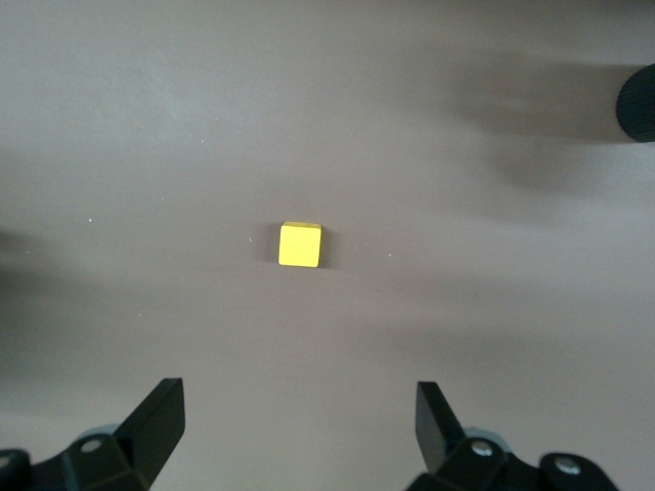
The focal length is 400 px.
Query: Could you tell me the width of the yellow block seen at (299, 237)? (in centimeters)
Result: 5.0 centimeters
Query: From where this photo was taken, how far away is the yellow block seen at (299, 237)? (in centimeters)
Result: 49.2 centimeters
